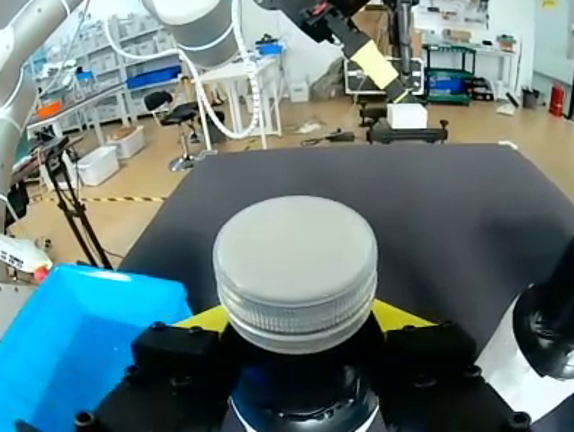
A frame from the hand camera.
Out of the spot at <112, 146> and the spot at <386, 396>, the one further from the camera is the spot at <112, 146>.
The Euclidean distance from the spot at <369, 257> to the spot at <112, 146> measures 299.8 cm.
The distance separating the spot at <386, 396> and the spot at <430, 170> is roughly 47.8 cm.
